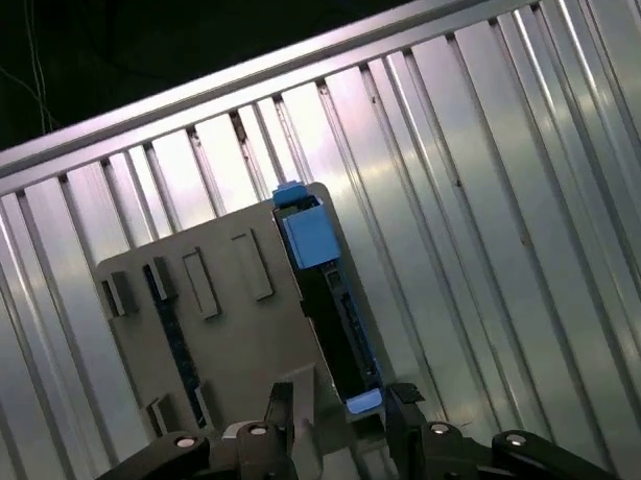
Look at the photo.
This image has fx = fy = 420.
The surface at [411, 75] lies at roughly 36.4 centimeters from the camera.
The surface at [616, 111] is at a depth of 36.2 centimeters.
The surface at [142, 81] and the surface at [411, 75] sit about 105.1 centimeters from each other.
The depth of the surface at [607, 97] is 36.2 centimeters.
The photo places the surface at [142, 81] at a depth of 117.5 centimeters.
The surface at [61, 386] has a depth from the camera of 35.2 centimeters.
